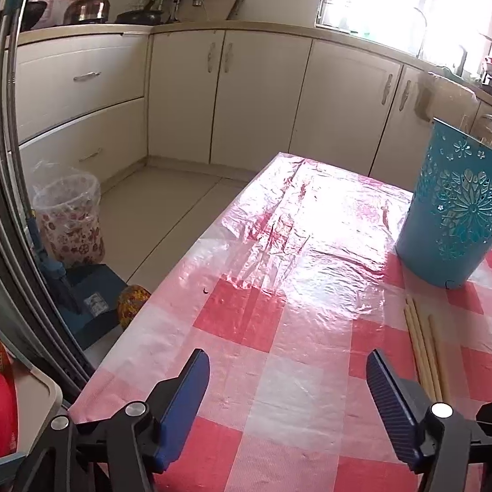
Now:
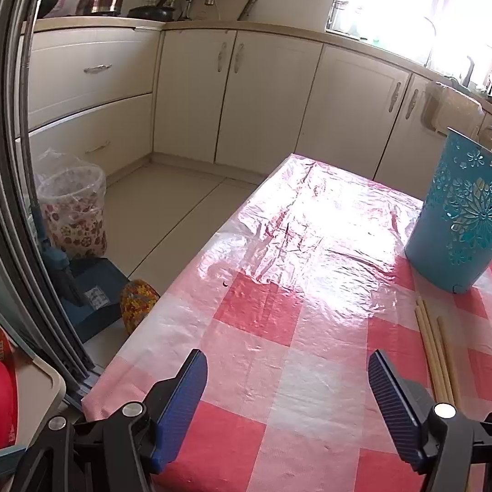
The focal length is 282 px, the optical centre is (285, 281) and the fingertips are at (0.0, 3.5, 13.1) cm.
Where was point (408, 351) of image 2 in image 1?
[395, 352]
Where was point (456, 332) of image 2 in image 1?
[448, 329]
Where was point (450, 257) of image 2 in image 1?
[440, 253]
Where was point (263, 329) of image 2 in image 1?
[242, 335]
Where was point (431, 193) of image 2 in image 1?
[420, 187]
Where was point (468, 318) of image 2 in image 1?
[461, 315]
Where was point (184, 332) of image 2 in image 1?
[163, 341]
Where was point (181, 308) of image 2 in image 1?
[160, 317]
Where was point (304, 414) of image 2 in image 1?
[281, 421]
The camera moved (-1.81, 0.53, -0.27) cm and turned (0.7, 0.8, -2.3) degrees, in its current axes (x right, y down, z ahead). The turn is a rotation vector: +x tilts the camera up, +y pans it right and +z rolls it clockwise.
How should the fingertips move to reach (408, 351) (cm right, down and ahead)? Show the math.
In image 1: (395, 352)
Lens distortion: too large to triangulate
Depth by eye ≈ 20.3 cm
Right of the camera ≈ 9.7 cm
Down from the camera ≈ 5.6 cm
Offset = (right, down, depth) - fingertips = (9.7, 5.6, 20.3) - (0.0, 3.5, 13.1) = (9.7, 2.1, 7.2) cm
Would the fingertips close on that exact spot? no
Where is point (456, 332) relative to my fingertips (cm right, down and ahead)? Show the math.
In image 1: (448, 329)
Lens distortion: too large to triangulate
Depth by eye ≈ 23.5 cm
Right of the camera ≈ 16.6 cm
Down from the camera ≈ 4.9 cm
Offset = (right, down, depth) - fingertips = (16.6, 4.9, 23.5) - (0.0, 3.5, 13.1) = (16.6, 1.4, 10.4) cm
Would the fingertips close on that exact spot? no
